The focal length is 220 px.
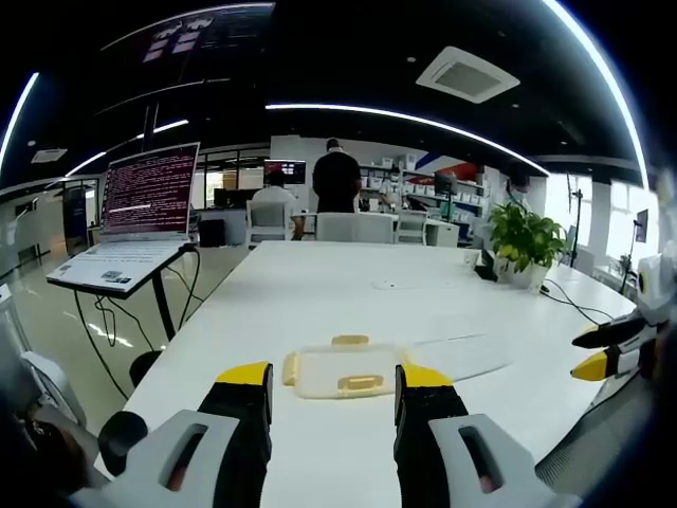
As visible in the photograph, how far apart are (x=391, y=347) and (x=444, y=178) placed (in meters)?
4.622

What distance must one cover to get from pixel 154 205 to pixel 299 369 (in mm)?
508

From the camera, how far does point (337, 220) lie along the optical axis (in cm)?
125.4

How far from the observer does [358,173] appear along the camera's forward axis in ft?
8.386

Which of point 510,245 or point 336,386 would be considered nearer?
point 336,386

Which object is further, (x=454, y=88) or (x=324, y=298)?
(x=454, y=88)

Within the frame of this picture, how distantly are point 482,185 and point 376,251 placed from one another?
5930mm

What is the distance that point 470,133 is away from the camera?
366.1 cm

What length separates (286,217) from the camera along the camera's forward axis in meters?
2.211

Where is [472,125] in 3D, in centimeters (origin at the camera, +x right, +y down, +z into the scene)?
(287.2, -286.5, 339.3)

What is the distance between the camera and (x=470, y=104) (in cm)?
267.8

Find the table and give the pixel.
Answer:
(350,285)

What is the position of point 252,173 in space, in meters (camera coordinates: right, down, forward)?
(-2.045, -2.182, 4.934)

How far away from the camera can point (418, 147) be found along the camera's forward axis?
16.244 ft

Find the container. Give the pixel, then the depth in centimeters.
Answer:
(350, 370), 31.5 centimeters

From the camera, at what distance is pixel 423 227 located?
3237 mm

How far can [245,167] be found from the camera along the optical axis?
4.886m

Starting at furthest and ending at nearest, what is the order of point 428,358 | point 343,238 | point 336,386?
point 343,238 → point 428,358 → point 336,386

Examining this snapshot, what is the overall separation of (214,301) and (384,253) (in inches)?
30.38
